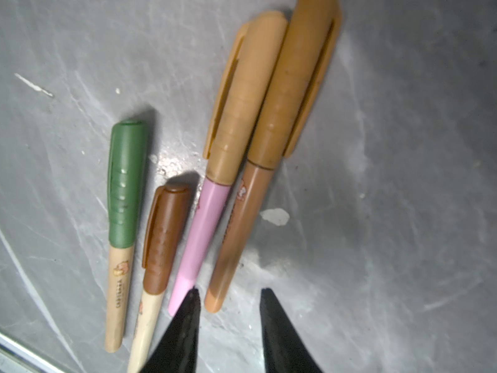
> Between saying the green pen at (130, 131) is on the photo's right and saying it is on the photo's left, which is the mistake, the second or the first?
The first.
> Between saying the green pen at (130, 131) is on the photo's right and saying it is on the photo's left, which is the mistake, the first or the second?
The first.
